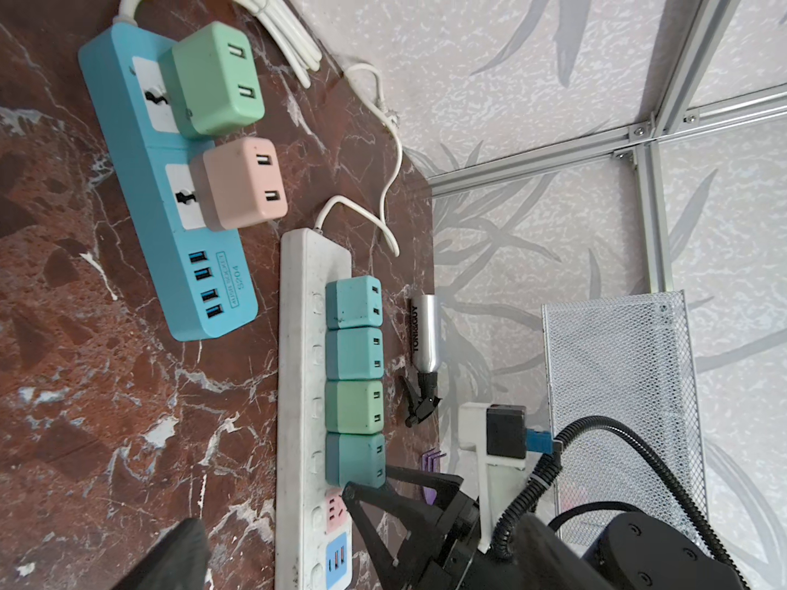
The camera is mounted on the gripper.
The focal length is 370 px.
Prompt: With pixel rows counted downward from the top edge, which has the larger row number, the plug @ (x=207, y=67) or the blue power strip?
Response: the blue power strip

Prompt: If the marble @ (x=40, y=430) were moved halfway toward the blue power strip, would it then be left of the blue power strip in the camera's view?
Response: yes

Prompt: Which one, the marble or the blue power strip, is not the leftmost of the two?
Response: the blue power strip

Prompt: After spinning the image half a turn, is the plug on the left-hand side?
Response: no

